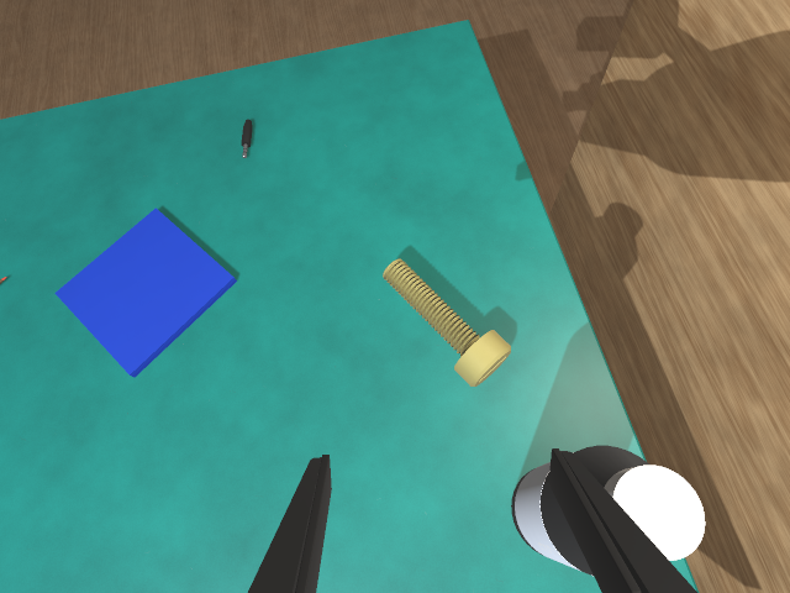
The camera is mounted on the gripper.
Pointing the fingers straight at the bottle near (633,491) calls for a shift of 0.075 m right and 0.053 m down.
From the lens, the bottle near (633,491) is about 0.171 m away.
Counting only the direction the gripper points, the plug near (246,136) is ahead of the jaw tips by 0.381 m.
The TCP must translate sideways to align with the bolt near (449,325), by 0.034 m right.
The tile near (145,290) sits 0.355 m from the gripper's fingertips.
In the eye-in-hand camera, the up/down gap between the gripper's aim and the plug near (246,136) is 0.069 m up.
